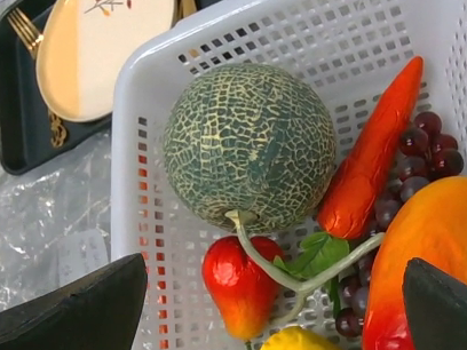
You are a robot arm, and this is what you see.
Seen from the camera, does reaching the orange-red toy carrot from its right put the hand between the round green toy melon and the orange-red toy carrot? no
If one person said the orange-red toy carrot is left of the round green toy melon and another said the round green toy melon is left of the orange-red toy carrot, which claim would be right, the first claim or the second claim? the second claim
